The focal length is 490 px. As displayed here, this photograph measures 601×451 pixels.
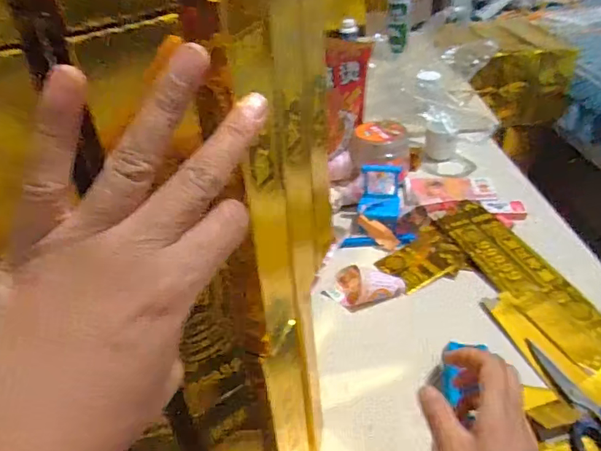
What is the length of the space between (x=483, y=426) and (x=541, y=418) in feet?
0.647

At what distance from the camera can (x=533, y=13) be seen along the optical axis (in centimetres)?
185.1

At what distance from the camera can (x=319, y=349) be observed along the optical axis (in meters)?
0.636

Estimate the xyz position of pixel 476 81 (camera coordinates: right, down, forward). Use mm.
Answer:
(469, -385, 1314)

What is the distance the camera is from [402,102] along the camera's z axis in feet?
3.656

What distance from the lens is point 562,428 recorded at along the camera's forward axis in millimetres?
511

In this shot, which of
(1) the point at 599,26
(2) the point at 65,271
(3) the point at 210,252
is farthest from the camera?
(1) the point at 599,26

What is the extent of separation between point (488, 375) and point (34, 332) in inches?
13.36

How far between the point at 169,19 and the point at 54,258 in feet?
0.330

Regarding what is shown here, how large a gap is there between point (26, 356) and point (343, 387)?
0.459 metres

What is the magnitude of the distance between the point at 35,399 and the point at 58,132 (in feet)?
0.302

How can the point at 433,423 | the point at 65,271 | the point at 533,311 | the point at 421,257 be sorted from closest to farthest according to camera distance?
the point at 65,271 → the point at 433,423 → the point at 533,311 → the point at 421,257

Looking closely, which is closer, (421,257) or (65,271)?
(65,271)

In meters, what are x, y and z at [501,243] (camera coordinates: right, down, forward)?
(0.304, 0.026, 0.746)

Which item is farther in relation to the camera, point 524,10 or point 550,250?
point 524,10

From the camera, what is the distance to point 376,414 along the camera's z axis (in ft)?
1.792

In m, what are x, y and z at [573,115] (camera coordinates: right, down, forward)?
(0.778, -0.314, 1.412)

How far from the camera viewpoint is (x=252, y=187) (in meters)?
0.257

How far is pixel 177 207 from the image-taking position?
7.65 inches

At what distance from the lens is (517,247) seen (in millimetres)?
735

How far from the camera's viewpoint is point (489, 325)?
626mm

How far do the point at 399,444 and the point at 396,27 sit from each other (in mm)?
1184

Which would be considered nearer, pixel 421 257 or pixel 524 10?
pixel 421 257
